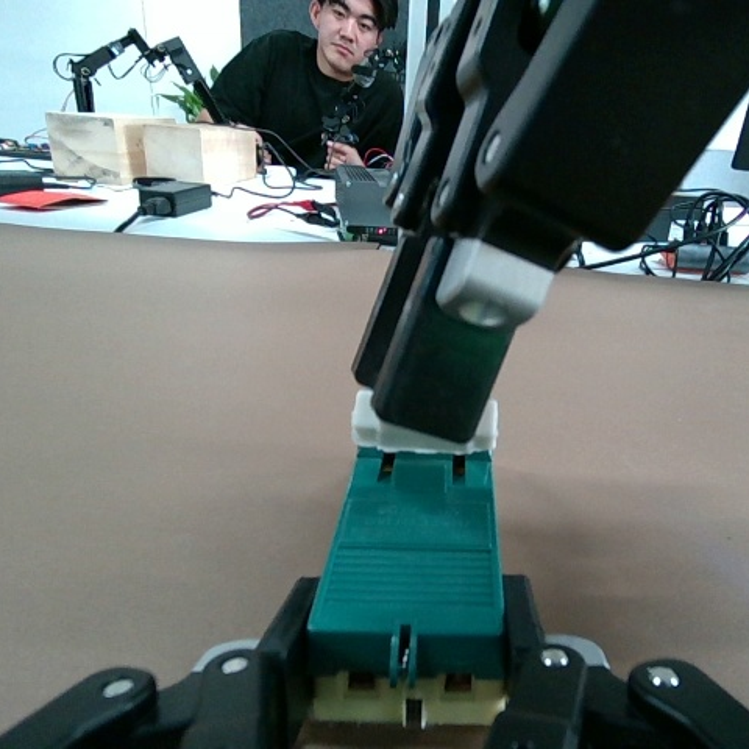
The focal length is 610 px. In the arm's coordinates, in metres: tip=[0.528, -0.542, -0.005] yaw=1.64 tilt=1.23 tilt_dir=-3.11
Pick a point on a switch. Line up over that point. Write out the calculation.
Switch: pixel (412, 550)
Going straight down, the gripper lands at: (413, 610)
Gap right in the image ≈ -0.001 m
Gap up in the image ≈ -0.007 m (as if seen from straight overhead; perspective puts the point's pixel above the landing spot)
Image right, in the arm's axes = (cos(yaw), sin(yaw)) = (cos(1.64), sin(1.64)) = (-0.069, 0.998)
Image up, in the arm's axes = (-sin(yaw), cos(yaw)) = (-0.998, -0.069)
Move = gap right × image right + gap up × image up = -0.001 × (-0.069, 0.998) + (-0.007) × (-0.998, -0.069) = (0.007, -0.001) m
Target = tip + move = (0.528, -0.542) + (0.007, -0.001) = (0.535, -0.543) m
Distance to move = √(0.007² + (-0.001)²) = 0.007 m
Already lined up (within 0.02 m)? 0.007 < 0.02, so yes
